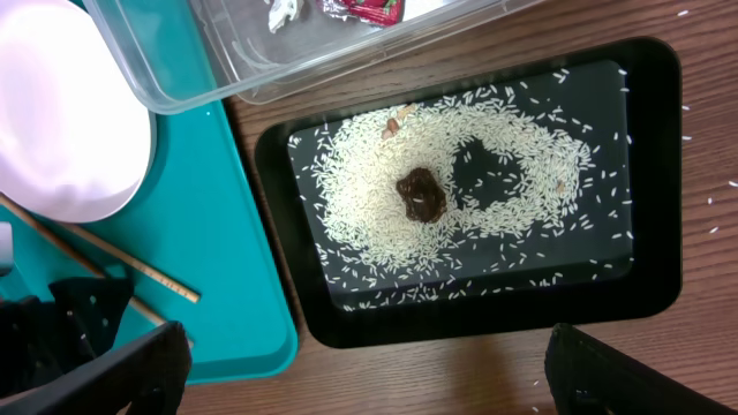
Operator: In this picture, how far from the camera is the spot at (586, 216)?
Robot: 0.280m.
Operator: Depth comparison between the spot at (182, 78) and the spot at (253, 24): which is farther?
Robot: The spot at (253, 24).
Operator: how far the spot at (406, 253) from the spot at (32, 52)
Robot: 0.348m.
Operator: Any idea how far the spot at (182, 78) is from the spot at (251, 119)?
Robot: 0.073m.
Operator: The spot at (586, 216) is how far from the spot at (713, 217)?
Robot: 0.086m.
Operator: Estimate depth: the spot at (713, 217).
Robot: 0.268m.
Operator: Compute the depth of the spot at (251, 119) in camera coordinates.
Robot: 0.298m.
